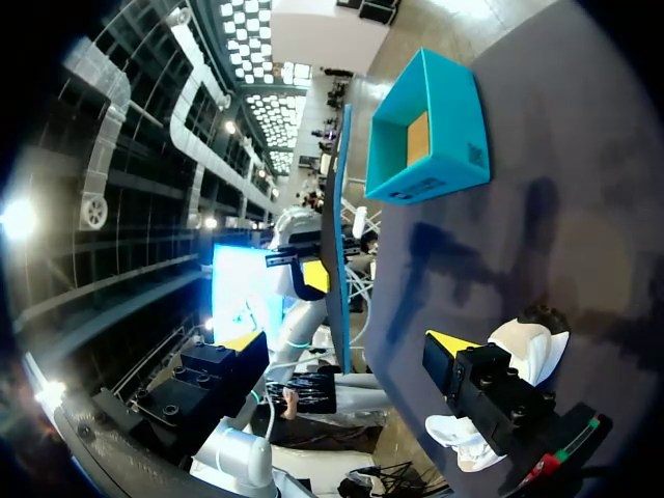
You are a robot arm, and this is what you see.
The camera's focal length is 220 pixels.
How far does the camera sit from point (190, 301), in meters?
5.090 meters.
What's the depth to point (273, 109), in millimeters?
6093 millimeters.
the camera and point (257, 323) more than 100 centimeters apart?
Yes.
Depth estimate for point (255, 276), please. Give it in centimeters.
165.5 centimeters.
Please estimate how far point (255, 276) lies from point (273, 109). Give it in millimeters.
7126 millimeters.
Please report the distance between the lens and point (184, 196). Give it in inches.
181.3 inches.
